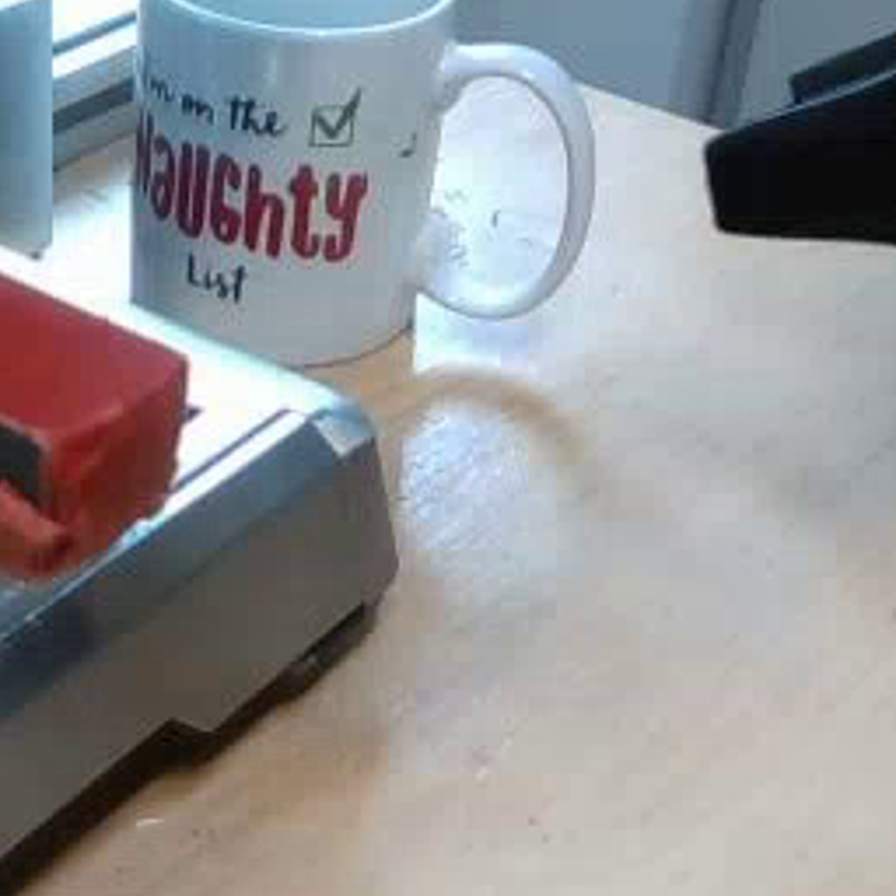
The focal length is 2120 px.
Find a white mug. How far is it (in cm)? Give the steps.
Position in the image: (295, 134)
Edges: (138, 141), (593, 141)
Size in the image = 593 − 138 = 455 px
Actual size ≈ 11.6 cm
Depth = focal length × actual size ÷ size in the image = 2120 × 11.6 ÷ 455 = 54.0 cm
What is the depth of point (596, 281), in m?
0.61
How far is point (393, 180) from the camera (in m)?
0.53
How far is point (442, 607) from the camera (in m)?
0.48
